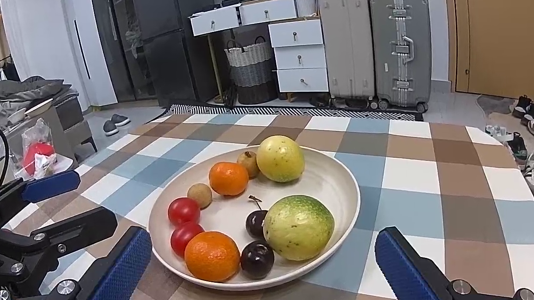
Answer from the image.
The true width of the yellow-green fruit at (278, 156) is 2 in.
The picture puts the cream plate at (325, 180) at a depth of 10 in.
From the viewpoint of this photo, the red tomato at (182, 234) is 8 in away.
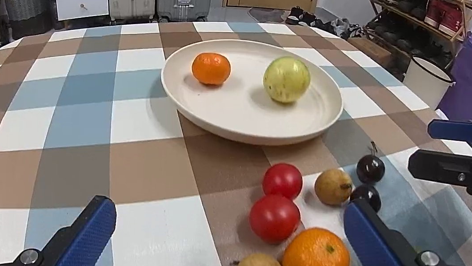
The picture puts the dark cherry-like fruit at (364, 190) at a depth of 7 in.
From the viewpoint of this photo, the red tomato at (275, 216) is 6 in away.
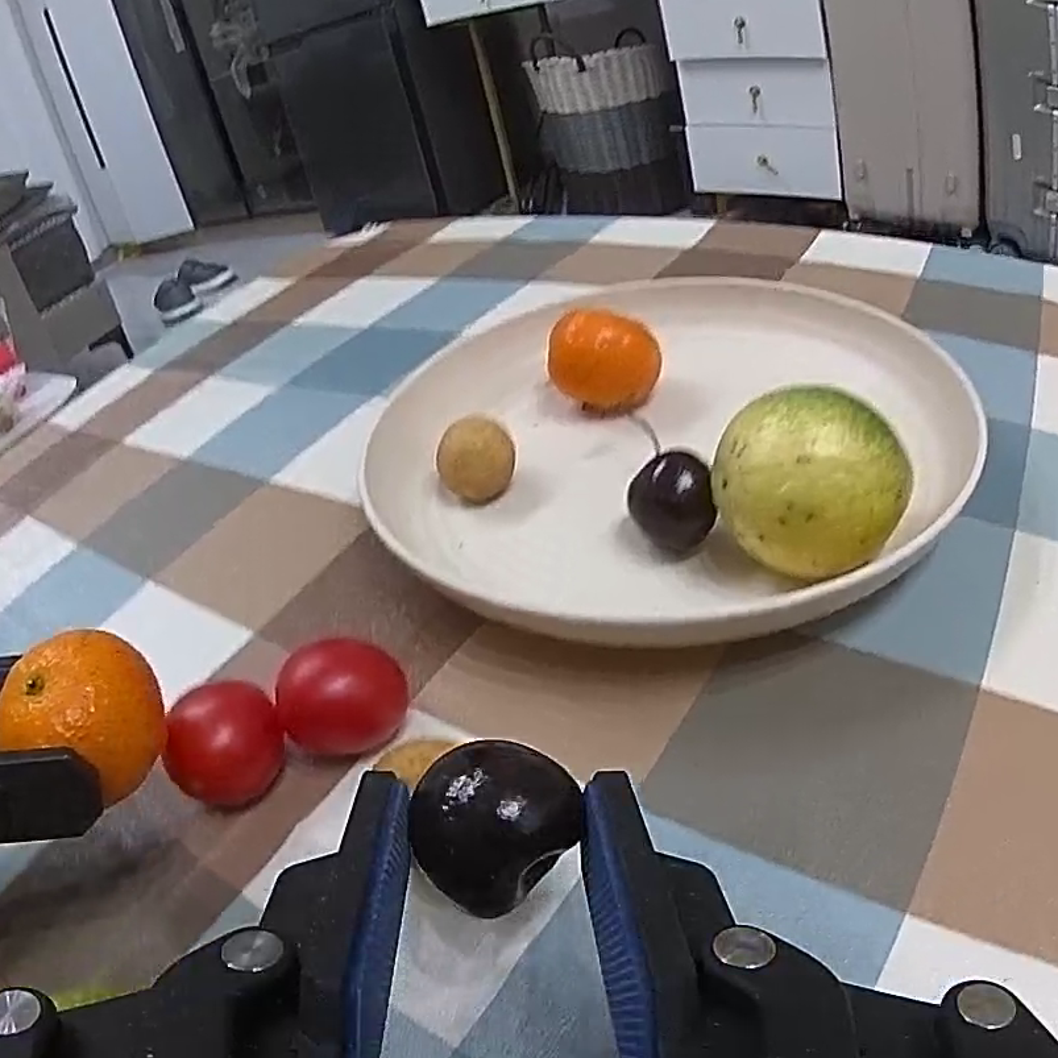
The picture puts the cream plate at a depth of 9 in.
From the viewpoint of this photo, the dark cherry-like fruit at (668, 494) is 8 in away.
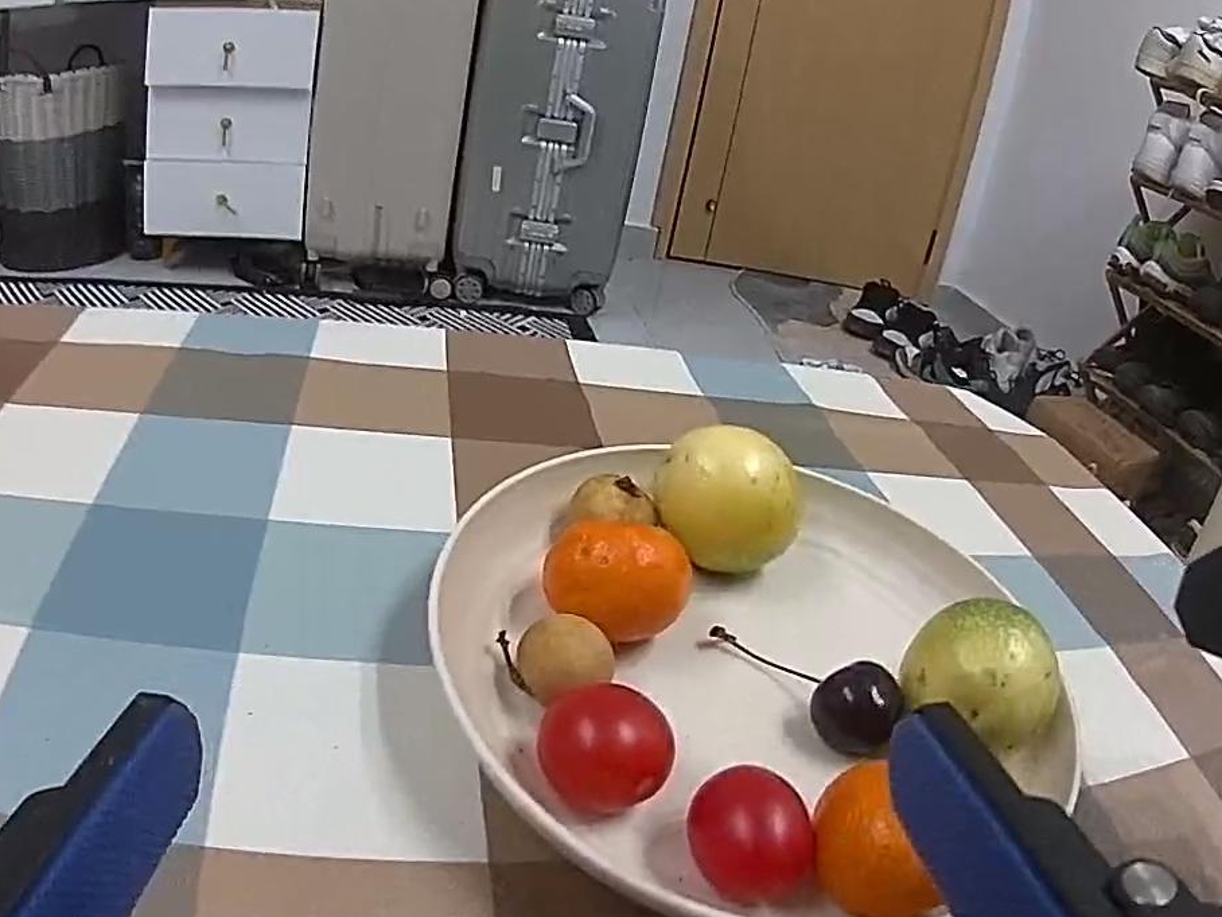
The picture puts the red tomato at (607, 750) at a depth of 7 in.
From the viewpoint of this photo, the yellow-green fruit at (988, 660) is 8 in away.
